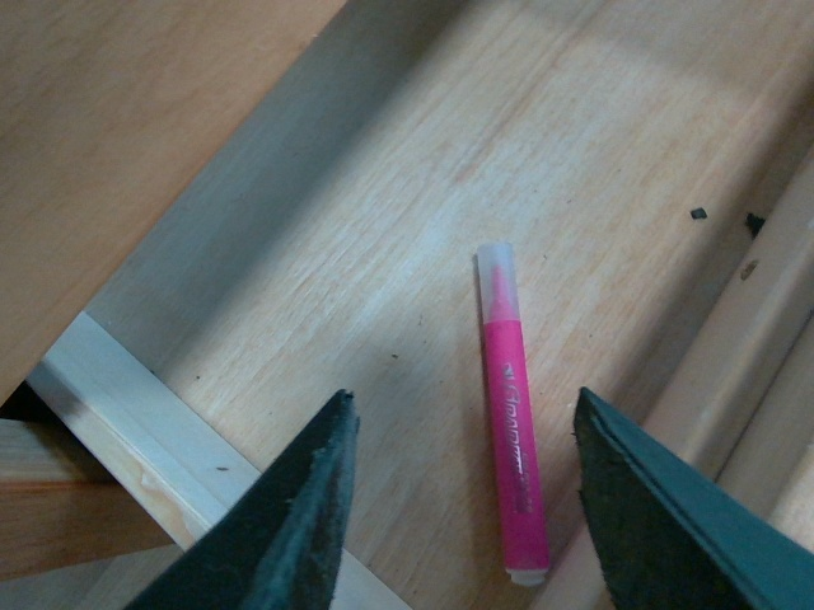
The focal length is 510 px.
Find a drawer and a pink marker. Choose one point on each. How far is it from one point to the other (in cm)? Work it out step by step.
Drawer: pixel (383, 254), depth: about 24.5 cm
Pink marker: pixel (511, 445), depth: about 19.5 cm
Offset across the image: about 9.4 cm
Depth offset = 24.5 - 19.5 = 5.0 cm
Total distance = sqrt(offset across the image^2 + depth offset^2) = sqrt(9.4^2 + 5.0^2) = 10.6 cm
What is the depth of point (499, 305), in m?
0.218
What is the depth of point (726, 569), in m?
0.057
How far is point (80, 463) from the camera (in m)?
0.174
